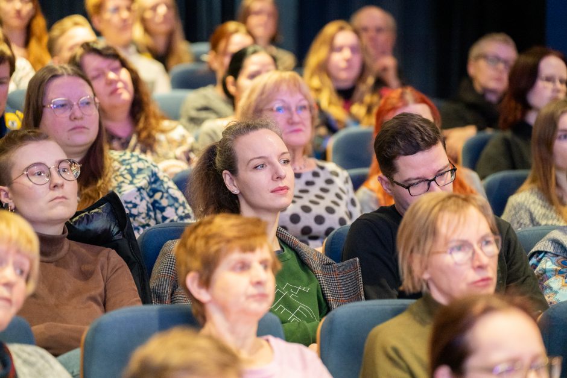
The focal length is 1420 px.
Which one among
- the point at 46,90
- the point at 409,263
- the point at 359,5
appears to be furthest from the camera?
the point at 359,5

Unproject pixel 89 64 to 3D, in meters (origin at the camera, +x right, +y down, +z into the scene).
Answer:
(-0.83, -0.53, 6.06)

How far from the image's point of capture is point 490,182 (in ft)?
19.4

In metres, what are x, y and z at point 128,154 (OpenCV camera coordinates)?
(-0.58, -0.13, 5.33)

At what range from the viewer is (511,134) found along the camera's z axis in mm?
6878

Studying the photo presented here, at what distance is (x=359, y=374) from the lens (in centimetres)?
338

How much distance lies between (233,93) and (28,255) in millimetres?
4503

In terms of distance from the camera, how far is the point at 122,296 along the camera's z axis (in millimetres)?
3862

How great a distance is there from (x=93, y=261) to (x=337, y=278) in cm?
72

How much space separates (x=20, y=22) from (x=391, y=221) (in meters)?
3.84

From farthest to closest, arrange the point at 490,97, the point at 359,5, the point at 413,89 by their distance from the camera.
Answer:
1. the point at 359,5
2. the point at 490,97
3. the point at 413,89

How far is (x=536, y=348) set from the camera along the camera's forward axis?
8.81 ft

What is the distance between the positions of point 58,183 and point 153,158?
223cm

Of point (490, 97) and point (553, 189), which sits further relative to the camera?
point (490, 97)

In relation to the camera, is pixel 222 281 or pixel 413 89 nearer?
pixel 222 281

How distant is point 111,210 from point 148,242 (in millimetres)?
285

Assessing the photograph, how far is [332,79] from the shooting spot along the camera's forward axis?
8.31 metres

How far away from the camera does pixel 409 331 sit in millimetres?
3200

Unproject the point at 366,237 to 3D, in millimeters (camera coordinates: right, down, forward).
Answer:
(242, 143, 4154)

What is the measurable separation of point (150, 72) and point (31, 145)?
477 centimetres

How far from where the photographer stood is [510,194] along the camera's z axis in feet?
19.4

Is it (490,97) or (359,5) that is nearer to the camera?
(490,97)

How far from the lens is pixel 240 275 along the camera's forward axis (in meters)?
3.00
